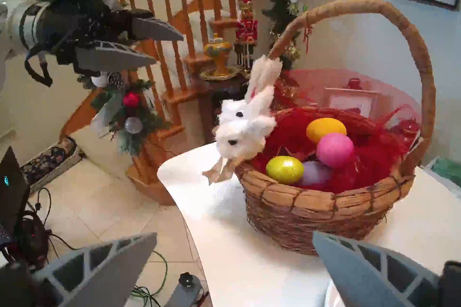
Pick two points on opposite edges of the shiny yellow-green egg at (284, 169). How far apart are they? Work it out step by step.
Real size ≈ 4.4 cm
Opposite edges: (265, 167), (303, 172)
Size in pixels = √((303 - 265)² + (172 - 167)²) = 38 px
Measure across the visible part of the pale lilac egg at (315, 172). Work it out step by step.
Real size ≈ 3.4 cm
Opposite edges: (303, 172), (332, 174)
Size in pixels = √((332 - 303)² + (174 - 172)²) = 29 px
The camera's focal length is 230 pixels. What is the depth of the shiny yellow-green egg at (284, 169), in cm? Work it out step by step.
Depth = focal length × real size / size in pixels = 230 × 4.4 / 38 = 26.6 cm
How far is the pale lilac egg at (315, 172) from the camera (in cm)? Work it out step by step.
Depth = focal length × real size / size in pixels = 230 × 3.4 / 29 = 27.0 cm
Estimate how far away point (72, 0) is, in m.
0.221
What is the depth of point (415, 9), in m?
0.965
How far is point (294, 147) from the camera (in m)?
0.334
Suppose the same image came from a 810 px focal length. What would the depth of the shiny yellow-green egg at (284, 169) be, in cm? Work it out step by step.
Depth = focal length × real size / size in pixels = 810 × 4.4 / 38 = 93.8 cm
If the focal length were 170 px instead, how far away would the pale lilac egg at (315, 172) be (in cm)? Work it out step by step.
Depth = focal length × real size / size in pixels = 170 × 3.4 / 29 = 19.9 cm
